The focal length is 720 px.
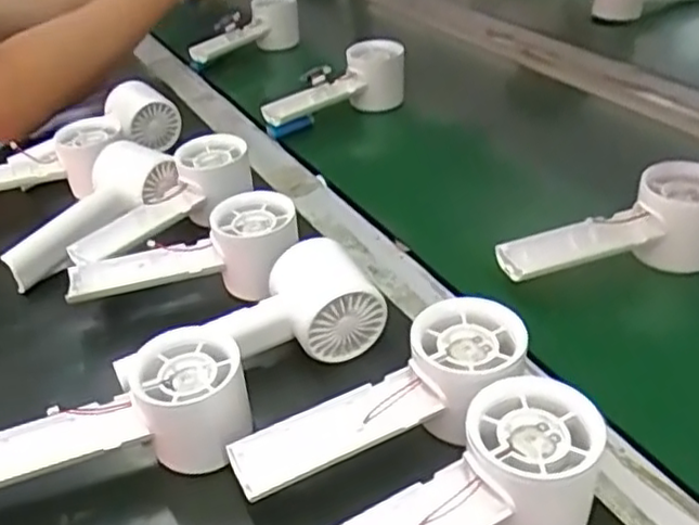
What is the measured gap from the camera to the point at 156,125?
2.226 ft

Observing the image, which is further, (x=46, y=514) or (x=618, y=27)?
(x=618, y=27)

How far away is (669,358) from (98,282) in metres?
0.40

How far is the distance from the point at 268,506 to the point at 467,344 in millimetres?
133

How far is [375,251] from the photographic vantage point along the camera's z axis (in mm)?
534

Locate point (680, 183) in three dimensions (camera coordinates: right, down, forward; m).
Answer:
(0.221, -0.053, 0.497)

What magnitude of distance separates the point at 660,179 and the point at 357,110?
1.043ft

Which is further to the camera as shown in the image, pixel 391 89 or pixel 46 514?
pixel 391 89

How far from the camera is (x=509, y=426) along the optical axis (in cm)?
33.1

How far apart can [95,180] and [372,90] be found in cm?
29.4

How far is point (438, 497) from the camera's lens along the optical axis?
323 millimetres

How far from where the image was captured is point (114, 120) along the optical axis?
0.65m

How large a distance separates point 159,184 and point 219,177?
0.05 metres

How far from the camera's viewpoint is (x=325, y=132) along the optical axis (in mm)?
735

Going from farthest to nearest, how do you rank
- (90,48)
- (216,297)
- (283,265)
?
1. (90,48)
2. (216,297)
3. (283,265)

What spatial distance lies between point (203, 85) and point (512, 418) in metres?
0.66

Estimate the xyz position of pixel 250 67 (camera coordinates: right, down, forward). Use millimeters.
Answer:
(-124, -244, 899)

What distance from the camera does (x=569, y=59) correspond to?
86.3 centimetres

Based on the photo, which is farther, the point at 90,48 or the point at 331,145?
the point at 90,48

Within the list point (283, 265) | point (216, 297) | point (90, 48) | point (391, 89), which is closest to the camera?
point (283, 265)

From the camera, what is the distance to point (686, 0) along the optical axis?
938 mm

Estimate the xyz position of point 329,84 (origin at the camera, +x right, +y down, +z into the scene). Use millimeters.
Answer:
(-20, -179, 723)

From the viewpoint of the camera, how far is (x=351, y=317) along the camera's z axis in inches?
16.54
